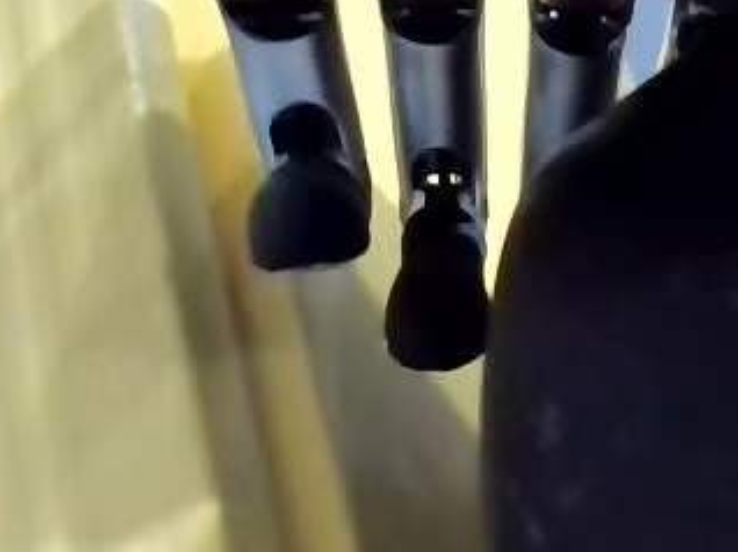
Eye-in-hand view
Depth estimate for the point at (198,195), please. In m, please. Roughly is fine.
0.14
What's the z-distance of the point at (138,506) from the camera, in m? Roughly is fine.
0.11
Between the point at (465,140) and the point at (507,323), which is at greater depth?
point at (465,140)
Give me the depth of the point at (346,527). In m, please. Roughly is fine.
0.10
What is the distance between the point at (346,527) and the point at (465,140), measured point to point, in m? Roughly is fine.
0.07
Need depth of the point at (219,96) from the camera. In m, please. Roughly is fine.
0.15
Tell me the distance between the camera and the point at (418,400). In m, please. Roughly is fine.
0.13
